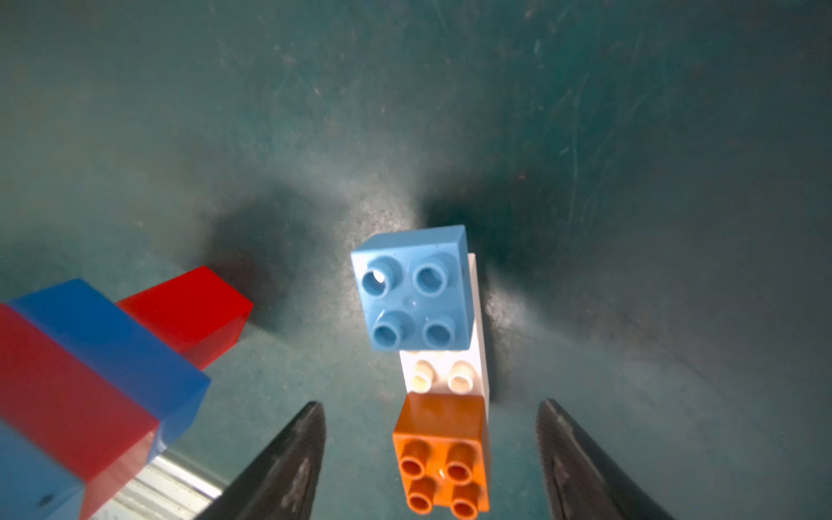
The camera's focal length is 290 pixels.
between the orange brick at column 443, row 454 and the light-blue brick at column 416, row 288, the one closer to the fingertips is the orange brick.
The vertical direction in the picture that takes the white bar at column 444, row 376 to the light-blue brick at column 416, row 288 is up.
